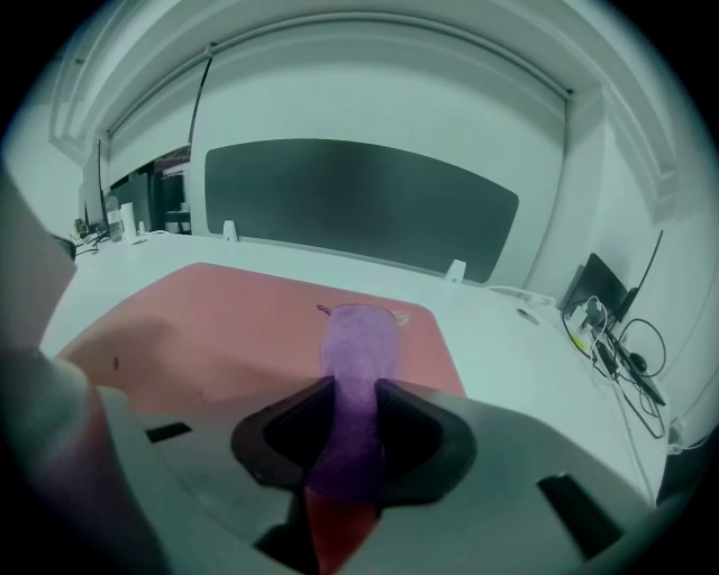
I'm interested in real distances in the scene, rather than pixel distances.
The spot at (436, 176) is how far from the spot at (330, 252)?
Roughly 282 millimetres in a straight line.
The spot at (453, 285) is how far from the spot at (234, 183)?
Roughly 582 millimetres in a straight line.
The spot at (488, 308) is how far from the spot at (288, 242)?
Roughly 466 millimetres in a straight line.
